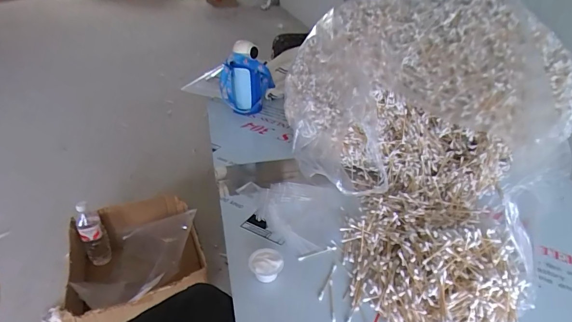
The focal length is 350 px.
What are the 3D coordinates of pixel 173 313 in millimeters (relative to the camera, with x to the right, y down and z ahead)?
(-158, 215, 500)

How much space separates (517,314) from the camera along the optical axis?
1.586 ft

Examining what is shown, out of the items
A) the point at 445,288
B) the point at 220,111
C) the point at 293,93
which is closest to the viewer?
the point at 445,288

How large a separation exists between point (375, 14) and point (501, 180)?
41.5cm

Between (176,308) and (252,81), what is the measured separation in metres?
0.747

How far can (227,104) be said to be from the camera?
3.591ft

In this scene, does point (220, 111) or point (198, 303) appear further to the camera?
point (220, 111)

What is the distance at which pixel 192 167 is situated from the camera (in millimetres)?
1751

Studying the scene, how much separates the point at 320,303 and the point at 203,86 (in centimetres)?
95.9

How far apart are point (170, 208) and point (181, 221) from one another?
0.087 meters

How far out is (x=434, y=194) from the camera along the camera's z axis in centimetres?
69.0

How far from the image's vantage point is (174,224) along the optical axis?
115.2cm

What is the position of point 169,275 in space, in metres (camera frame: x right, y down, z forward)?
(-0.334, 0.327, 1.011)

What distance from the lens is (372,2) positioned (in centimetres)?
77.3

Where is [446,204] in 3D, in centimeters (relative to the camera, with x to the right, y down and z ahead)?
(31.7, 8.6, 70.1)

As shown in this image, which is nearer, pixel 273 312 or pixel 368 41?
pixel 273 312

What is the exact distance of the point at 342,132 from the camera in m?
0.775

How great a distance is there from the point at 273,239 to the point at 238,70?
571 mm

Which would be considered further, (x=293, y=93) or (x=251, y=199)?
(x=293, y=93)

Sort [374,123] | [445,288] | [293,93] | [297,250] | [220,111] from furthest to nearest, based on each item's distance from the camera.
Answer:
[220,111], [293,93], [374,123], [297,250], [445,288]

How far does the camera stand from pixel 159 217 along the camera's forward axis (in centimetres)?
120.8

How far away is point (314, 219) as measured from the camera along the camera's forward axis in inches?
26.23

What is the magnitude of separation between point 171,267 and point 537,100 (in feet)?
3.156
